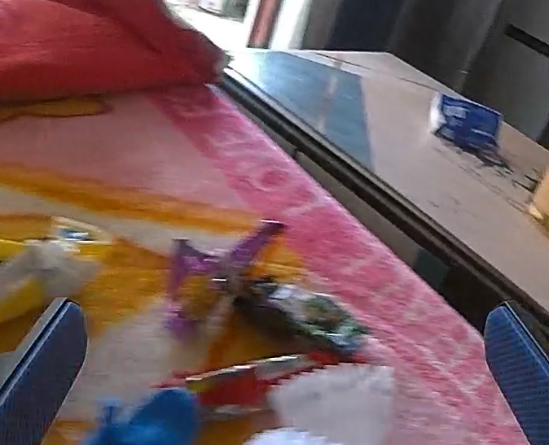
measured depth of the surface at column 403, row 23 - 2084 mm
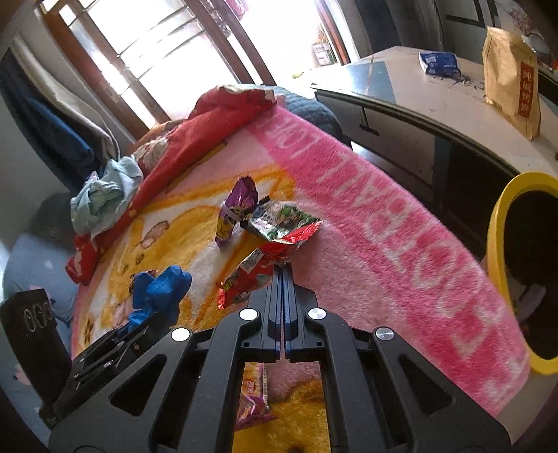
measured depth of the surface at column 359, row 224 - 183 mm
